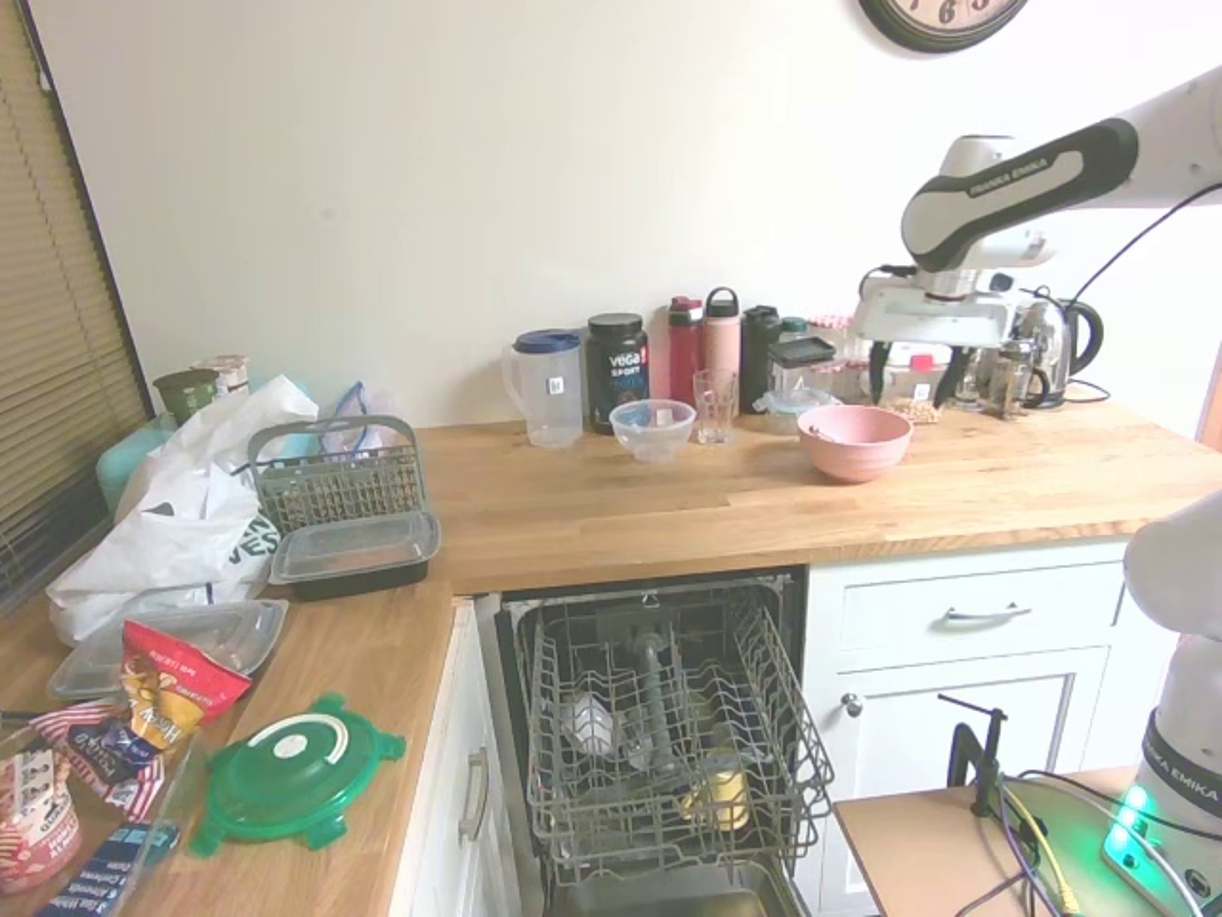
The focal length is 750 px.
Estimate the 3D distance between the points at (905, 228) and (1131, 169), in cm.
22.8
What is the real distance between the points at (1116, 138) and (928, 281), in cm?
31.0
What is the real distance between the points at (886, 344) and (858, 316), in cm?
5.9
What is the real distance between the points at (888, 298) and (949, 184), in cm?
19.7
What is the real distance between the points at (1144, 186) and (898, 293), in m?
0.334
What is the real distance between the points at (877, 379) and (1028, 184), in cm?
36.1
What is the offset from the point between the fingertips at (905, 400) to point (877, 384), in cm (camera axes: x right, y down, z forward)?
-4.9, -1.9, -2.5
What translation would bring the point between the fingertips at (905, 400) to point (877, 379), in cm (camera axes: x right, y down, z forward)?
-5.0, -2.6, -2.9
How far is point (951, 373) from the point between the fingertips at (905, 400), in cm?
6.8
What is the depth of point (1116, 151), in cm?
62.4
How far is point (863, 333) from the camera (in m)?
0.980
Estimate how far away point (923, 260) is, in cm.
81.3
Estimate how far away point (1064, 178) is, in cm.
66.3
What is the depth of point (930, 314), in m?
0.965
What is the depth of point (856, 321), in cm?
98.0
